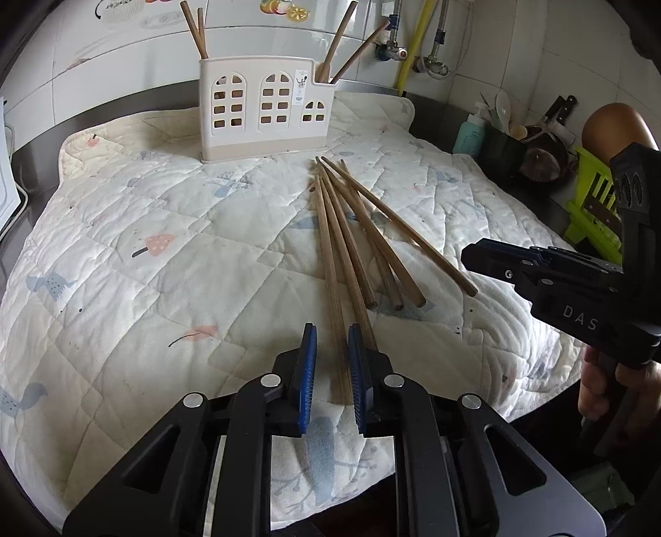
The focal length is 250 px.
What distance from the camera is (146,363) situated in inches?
4.07

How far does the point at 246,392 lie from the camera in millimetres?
68

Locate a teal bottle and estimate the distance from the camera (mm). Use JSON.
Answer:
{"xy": [469, 134], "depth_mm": 488}

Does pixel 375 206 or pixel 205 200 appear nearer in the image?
pixel 205 200

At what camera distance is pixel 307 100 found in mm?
298

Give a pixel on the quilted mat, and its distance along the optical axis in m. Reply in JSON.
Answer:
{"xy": [144, 247], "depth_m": 0.163}

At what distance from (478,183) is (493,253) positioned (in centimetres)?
31.2

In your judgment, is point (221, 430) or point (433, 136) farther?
point (433, 136)

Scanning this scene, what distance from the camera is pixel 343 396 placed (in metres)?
0.113

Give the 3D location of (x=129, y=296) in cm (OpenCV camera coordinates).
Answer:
(-13.6, 2.0, 12.9)

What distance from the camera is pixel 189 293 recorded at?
0.469 ft

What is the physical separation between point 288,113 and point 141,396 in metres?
0.345

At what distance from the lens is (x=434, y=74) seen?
459 mm

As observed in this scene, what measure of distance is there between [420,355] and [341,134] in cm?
44.7

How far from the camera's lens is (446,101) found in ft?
1.924

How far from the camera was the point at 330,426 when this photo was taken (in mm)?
102

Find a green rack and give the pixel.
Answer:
[590, 215]

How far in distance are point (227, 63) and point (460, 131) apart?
543mm

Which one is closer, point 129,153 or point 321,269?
point 321,269

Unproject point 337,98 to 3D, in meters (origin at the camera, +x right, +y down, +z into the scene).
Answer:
(0.009, -0.350, 0.444)

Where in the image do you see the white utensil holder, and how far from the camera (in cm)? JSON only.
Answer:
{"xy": [264, 111], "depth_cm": 27.7}
